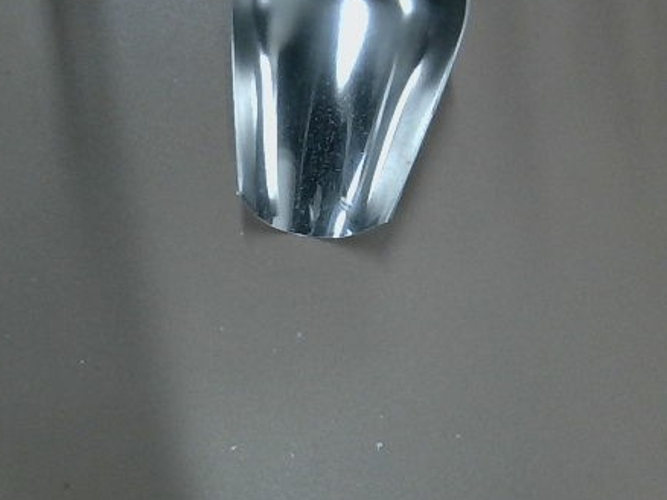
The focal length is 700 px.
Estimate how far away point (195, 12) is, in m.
0.328
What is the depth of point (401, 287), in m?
0.328
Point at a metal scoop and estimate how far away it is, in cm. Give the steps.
Location: (349, 2)
Edges: (233, 59), (453, 59)
Size in pixels = 453 - 233 = 220 px
True size ~ 9.4 cm
Depth = focal length * true size / size in pixels = 700 * 9.4 / 220 = 29.9 cm
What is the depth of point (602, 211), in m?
0.328
